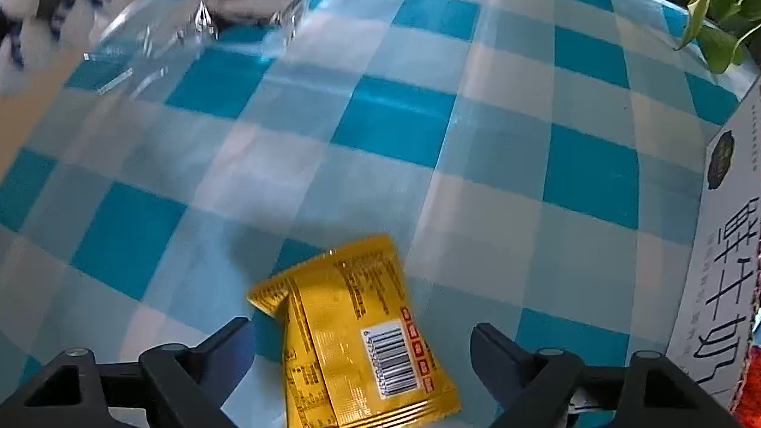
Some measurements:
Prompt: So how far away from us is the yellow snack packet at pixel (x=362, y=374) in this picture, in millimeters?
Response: Roughly 161 mm

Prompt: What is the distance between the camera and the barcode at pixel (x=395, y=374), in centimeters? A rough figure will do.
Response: Roughly 16 cm

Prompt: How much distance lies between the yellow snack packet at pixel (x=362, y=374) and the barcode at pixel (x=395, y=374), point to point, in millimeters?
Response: Roughly 13 mm

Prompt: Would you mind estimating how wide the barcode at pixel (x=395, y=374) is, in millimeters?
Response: Roughly 15 mm

